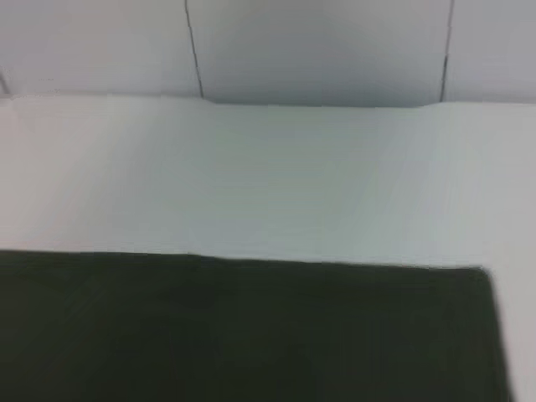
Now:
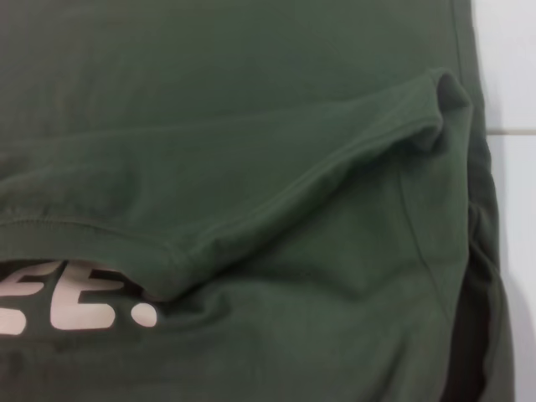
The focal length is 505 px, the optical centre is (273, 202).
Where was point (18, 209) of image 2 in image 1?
out of view
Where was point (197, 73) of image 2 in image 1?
[268, 386]
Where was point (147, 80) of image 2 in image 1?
[224, 386]
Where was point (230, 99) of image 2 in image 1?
out of view
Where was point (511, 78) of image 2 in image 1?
out of view
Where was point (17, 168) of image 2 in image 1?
out of view
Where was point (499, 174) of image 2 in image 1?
out of view
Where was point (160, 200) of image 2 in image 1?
out of view
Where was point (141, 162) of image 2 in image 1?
out of view
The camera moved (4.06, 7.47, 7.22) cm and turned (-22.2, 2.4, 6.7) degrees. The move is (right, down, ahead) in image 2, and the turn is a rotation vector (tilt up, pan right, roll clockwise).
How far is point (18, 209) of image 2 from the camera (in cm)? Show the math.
Match in image 1: out of view, so can't triangulate
Depth: about 31.9 cm
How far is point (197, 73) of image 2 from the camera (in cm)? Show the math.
Match in image 1: (268, 386)
Lens distortion: small
Without the rotation = (268, 386) rotated by (22.2, -2.4, -6.7) degrees = (257, 184)
Parallax in y = 184 - 73 = 111 px
Pixels from centre = 184 - 202 = -18 px
Depth = (focal length * move down - pixels from centre * move ahead) / parallax = (505 * 7.47 - (-18) * 7.22) / 111 = (3772.35 - (-129.96)) / 111 = 3902.31 / 111 = 35.2 cm
